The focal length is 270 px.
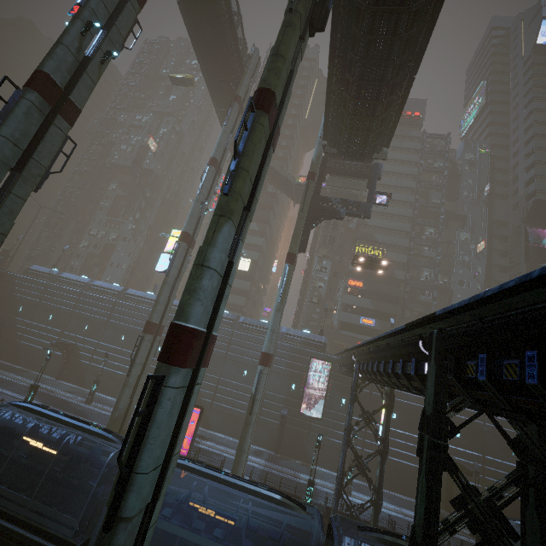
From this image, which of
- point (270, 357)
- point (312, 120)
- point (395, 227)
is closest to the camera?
point (270, 357)

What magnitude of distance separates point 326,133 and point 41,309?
1804 inches

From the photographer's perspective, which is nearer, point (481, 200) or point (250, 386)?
point (250, 386)

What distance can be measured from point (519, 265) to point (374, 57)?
156 feet

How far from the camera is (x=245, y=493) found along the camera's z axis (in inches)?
461

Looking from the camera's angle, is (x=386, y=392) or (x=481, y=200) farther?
(x=481, y=200)

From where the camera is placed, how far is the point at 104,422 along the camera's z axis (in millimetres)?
26531

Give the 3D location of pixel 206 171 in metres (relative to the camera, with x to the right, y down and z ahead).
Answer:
(-6.90, -10.64, 28.50)

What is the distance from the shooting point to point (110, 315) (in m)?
38.8

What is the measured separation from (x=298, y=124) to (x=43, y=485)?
67.9m

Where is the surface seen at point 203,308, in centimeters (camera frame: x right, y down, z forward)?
(-202, 103, 793)

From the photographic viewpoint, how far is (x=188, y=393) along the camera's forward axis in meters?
8.00

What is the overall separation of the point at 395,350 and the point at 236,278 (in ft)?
140

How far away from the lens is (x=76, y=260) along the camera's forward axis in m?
59.1

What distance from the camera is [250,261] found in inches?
1994

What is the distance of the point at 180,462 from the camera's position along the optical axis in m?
11.2

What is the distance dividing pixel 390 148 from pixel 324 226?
2076 centimetres

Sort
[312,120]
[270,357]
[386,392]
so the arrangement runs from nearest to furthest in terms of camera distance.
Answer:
[386,392] → [270,357] → [312,120]

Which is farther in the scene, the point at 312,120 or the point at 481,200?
the point at 312,120

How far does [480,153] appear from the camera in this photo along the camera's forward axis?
54375mm

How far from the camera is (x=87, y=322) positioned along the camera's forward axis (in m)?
38.9

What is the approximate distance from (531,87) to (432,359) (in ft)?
245

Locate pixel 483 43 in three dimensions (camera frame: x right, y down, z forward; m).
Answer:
(54.11, -59.16, 70.25)
